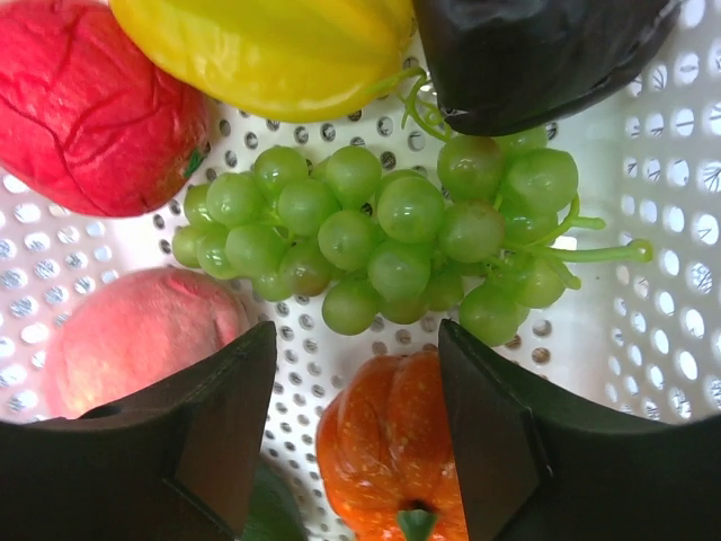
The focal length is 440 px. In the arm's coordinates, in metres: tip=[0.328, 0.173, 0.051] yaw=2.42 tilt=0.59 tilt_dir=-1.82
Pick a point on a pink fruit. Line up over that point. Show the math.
Pink fruit: at (156, 321)
Going straight down, the gripper lands at: (356, 332)
Gap right in the image ≈ -0.069 m
Gap up in the image ≈ 0.001 m
Image right, in the arm's axes = (cos(yaw), sin(yaw)) = (cos(2.42), sin(2.42)) = (-0.751, 0.661)
Image up, in the arm's axes = (-sin(yaw), cos(yaw)) = (-0.661, -0.751)
Move = gap right × image right + gap up × image up = -0.069 × (-0.751, 0.661) + 0.001 × (-0.661, -0.751) = (0.051, -0.046) m
New position = tip + move = (0.328, 0.173) + (0.051, -0.046) = (0.379, 0.127) m
Distance to move = √(0.051² + (-0.046)²) = 0.069 m
Already lined up (within 0.02 m)? 0.069 ≥ 0.02, so no
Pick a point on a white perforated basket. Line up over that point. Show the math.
White perforated basket: at (632, 343)
Going straight down, the gripper lands at: (356, 332)
Gap right in the image ≈ 0.087 m
Gap up in the image ≈ 0.002 m
Image right, in the arm's axes = (cos(yaw), sin(yaw)) = (cos(2.42), sin(2.42)) = (-0.751, 0.661)
Image up, in the arm's axes = (-sin(yaw), cos(yaw)) = (-0.661, -0.751)
Move = gap right × image right + gap up × image up = 0.087 × (-0.751, 0.661) + 0.002 × (-0.661, -0.751) = (-0.067, 0.056) m
New position = tip + move = (0.328, 0.173) + (-0.067, 0.056) = (0.261, 0.229) m
Distance to move = √((-0.067)² + 0.056²) = 0.087 m
Already lined up (within 0.02 m)? 0.087 ≥ 0.02, so no
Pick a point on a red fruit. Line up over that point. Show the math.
Red fruit: at (101, 130)
Going straight down, the gripper lands at: (356, 332)
Gap right in the image ≈ -0.068 m
Gap up in the image ≈ 0.065 m
Image right, in the arm's axes = (cos(yaw), sin(yaw)) = (cos(2.42), sin(2.42)) = (-0.751, 0.661)
Image up, in the arm's axes = (-sin(yaw), cos(yaw)) = (-0.661, -0.751)
Move = gap right × image right + gap up × image up = -0.068 × (-0.751, 0.661) + 0.065 × (-0.661, -0.751) = (0.008, -0.094) m
New position = tip + move = (0.328, 0.173) + (0.008, -0.094) = (0.336, 0.079) m
Distance to move = √(0.008² + (-0.094)²) = 0.094 m
Already lined up (within 0.02 m)? 0.094 ≥ 0.02, so no
